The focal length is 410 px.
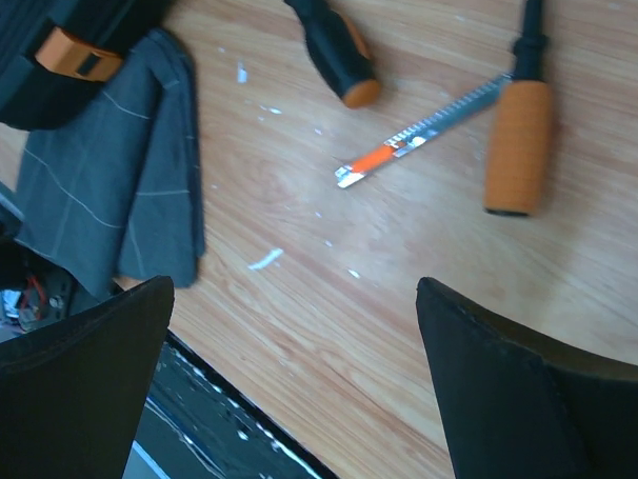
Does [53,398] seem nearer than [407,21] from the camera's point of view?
Yes

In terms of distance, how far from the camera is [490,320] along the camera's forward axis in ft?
0.339

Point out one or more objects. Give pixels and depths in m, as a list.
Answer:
- orange-handled screwdriver (519, 126): 0.192 m

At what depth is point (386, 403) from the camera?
0.264 m

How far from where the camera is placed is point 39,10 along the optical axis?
28.9cm

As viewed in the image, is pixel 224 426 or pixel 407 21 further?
pixel 224 426

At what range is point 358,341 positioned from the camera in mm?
270

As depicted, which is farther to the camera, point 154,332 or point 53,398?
point 154,332

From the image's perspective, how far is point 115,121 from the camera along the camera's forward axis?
0.336 m

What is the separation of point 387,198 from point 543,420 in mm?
188

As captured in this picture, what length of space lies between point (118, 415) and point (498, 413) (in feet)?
0.311

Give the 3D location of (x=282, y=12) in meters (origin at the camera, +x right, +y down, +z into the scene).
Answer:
(-0.025, -0.155, 0.274)

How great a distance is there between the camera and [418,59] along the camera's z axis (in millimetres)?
233

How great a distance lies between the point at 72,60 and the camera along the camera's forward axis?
30.9cm

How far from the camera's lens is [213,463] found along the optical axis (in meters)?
0.348

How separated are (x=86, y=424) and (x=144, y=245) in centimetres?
27.5

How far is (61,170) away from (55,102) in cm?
6.8

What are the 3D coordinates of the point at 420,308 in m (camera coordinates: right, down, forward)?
(0.037, 0.025, 0.149)
